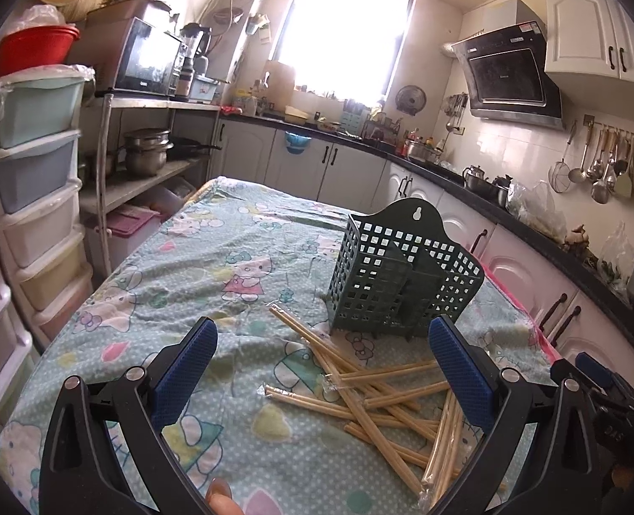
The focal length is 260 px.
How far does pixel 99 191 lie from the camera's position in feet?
1.94

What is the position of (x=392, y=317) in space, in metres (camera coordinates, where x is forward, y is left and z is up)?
(0.297, -0.090, -0.072)

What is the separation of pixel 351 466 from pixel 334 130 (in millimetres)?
2154

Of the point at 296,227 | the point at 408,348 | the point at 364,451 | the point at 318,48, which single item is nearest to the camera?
the point at 364,451

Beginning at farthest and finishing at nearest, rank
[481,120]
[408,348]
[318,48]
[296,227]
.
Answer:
[318,48]
[481,120]
[296,227]
[408,348]

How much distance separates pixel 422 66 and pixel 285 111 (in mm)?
1425

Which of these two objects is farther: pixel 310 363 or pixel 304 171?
pixel 304 171

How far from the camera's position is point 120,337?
191mm

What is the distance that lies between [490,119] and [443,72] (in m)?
0.96

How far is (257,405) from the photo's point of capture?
187 millimetres

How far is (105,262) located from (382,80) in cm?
252.8

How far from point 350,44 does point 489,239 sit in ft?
7.31

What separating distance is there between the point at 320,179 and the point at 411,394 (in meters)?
1.74

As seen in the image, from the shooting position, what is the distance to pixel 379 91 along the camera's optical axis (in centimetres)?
203.2

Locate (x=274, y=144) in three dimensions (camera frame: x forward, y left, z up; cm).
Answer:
(166.9, 29.8, 78.1)

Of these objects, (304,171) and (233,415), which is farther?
(304,171)

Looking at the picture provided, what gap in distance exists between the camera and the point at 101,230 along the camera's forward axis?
65.1 cm

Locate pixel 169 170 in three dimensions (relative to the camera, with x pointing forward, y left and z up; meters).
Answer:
(1.113, 0.753, 0.438)

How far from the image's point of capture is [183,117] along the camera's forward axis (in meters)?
1.48

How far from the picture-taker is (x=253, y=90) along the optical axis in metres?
1.77

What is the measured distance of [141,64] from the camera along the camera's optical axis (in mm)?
548

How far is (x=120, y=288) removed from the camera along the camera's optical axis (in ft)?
0.79

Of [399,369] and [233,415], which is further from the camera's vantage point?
[399,369]
